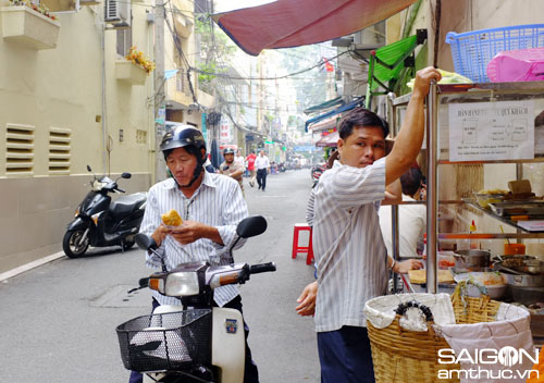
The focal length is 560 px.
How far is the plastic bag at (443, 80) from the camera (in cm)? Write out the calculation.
Edge pixels: (406, 85), (469, 78)
Actual span ~ 24.6 cm
Span in pixels = sqrt((469 - 406)**2 + (85 - 78)**2) = 63 px
Depth = focal length * actual span / span in pixels = 560 * 24.6 / 63 = 218.7 cm
